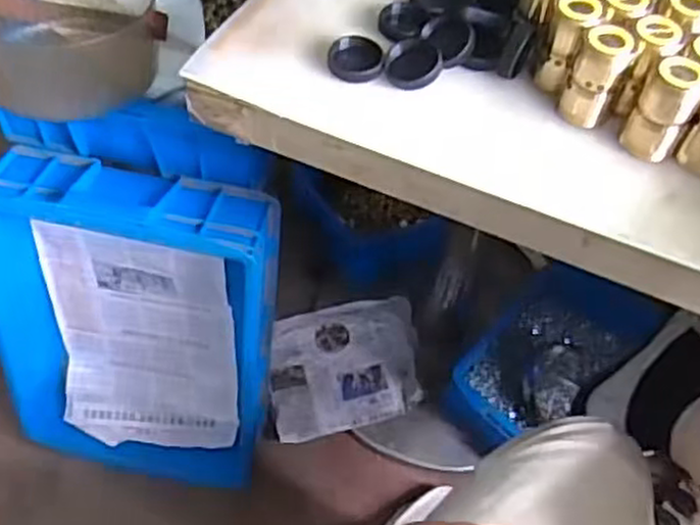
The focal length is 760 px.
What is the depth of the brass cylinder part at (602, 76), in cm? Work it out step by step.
Edges: (620, 26), (570, 124)
Actual size: about 8.3 cm
Size in the image = sqrt((620 - 570)^2 + (124 - 26)^2) = 110 px
Depth = focal length * actual size / size in the image = 760 * 8.3 / 110 = 57.3 cm
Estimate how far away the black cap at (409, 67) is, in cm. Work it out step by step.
Edges: (384, 64), (443, 64)
Actual size: about 4.8 cm
Size in the image = 443 - 384 = 59 px
Depth = focal length * actual size / size in the image = 760 * 4.8 / 59 = 61.8 cm
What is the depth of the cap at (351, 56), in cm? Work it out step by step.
Edges: (326, 59), (384, 59)
Actual size: about 4.8 cm
Size in the image = 384 - 326 = 58 px
Depth = focal length * actual size / size in the image = 760 * 4.8 / 58 = 62.9 cm
